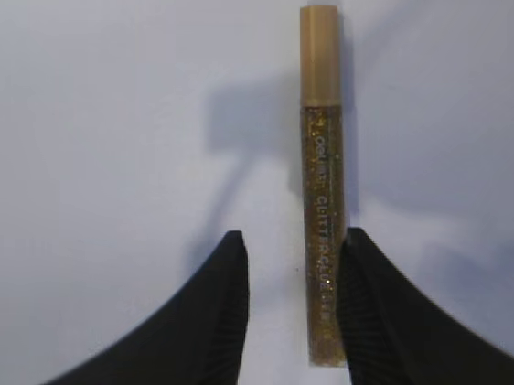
Depth-wise, along the approach, the glue stick lies in front of the fingers by 33 mm.
Taken left-right from the claw, the glue stick is located 11 mm right.
